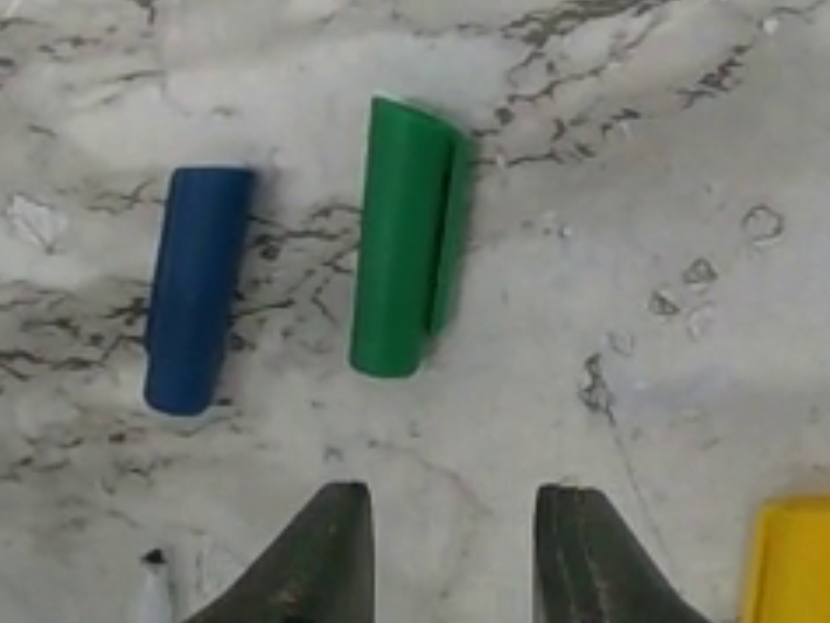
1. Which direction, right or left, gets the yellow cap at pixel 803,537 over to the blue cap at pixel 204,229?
Left
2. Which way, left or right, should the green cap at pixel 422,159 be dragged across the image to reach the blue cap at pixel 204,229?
Left
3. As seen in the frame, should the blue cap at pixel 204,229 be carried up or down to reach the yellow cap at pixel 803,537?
Down
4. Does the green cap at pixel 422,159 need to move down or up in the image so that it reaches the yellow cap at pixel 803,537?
Down
